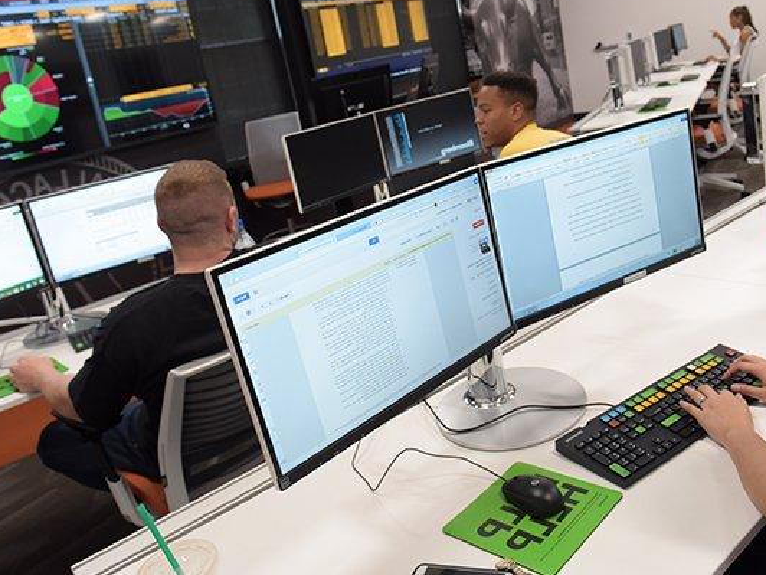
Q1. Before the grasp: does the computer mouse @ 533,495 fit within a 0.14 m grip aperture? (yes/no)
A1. yes

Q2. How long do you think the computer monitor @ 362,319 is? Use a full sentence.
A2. The physical length of the computer monitor @ 362,319 comes to roughly 0.50 m.

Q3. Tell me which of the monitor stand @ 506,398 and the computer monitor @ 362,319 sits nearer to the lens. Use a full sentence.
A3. Looking at the monitor stand @ 506,398 and the computer monitor @ 362,319, what sits nearer the lens is the computer monitor.

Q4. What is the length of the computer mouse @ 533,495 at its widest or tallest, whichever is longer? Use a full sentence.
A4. The actual length of the computer mouse @ 533,495 is close to 0.11 m.

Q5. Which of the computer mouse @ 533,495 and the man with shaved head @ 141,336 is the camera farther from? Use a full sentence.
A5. Out of the computer mouse @ 533,495 and the man with shaved head @ 141,336, the one further from the camera is the man with shaved head.

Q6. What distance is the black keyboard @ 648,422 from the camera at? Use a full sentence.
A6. The camera is separated from the black keyboard @ 648,422 by 1.76 m.

